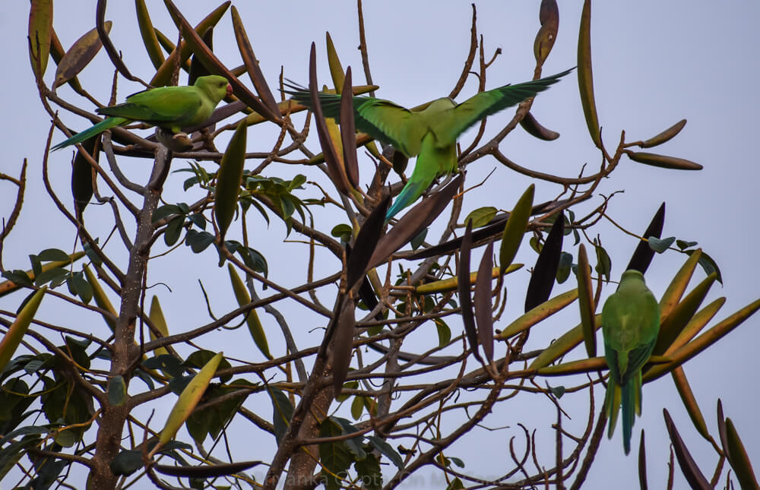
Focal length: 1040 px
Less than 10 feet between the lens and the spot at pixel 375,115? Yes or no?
Yes

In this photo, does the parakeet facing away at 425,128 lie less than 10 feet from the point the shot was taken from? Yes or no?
Yes

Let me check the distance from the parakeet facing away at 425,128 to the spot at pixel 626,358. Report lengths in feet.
1.7 feet

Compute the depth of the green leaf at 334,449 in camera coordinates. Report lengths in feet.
6.3 feet

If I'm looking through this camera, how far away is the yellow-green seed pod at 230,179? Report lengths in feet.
4.8 feet

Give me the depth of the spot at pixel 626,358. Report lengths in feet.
4.6 feet

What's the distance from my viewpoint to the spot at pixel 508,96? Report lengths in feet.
5.5 feet

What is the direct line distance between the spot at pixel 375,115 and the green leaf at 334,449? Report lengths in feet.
2.0 feet

